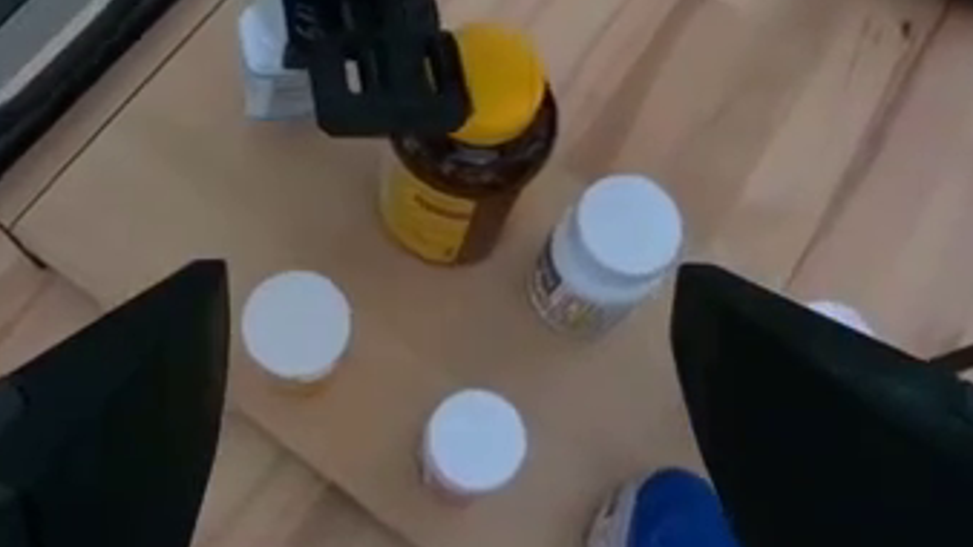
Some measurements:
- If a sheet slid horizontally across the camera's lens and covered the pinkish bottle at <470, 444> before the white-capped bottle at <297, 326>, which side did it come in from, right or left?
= right
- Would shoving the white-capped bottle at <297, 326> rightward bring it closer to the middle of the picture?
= yes
